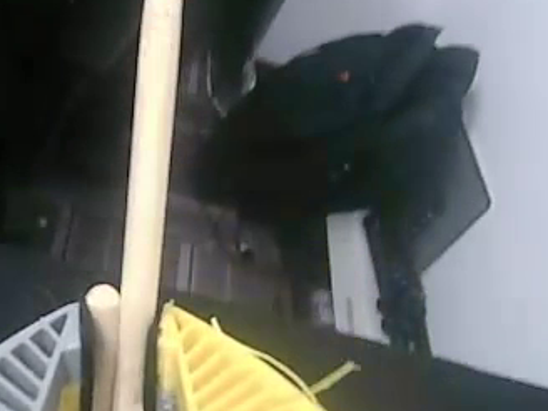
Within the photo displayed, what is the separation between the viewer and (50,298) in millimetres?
414

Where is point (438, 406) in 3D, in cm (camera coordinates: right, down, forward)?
(10.0, 12.4, 48.3)

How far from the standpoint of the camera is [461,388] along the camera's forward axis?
500 millimetres

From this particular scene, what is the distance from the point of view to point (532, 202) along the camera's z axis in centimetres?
76.7

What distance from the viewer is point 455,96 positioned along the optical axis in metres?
0.873

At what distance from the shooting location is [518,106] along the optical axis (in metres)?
0.797

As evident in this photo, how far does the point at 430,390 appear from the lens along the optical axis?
487mm

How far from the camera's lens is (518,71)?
0.803m

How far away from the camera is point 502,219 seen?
799 millimetres

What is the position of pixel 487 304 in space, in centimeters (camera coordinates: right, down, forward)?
(21.6, 10.1, 80.7)

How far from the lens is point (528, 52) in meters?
0.794
